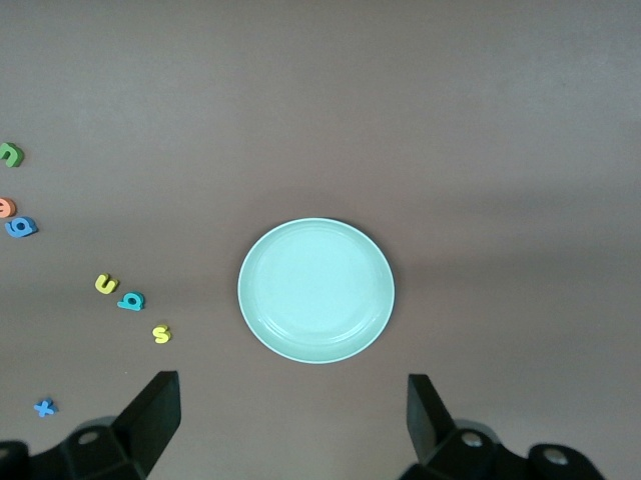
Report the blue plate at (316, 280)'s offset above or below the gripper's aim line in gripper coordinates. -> 3.2 cm down
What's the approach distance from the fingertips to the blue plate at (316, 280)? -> Approximately 34.8 cm
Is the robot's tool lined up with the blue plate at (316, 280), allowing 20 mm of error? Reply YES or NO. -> NO
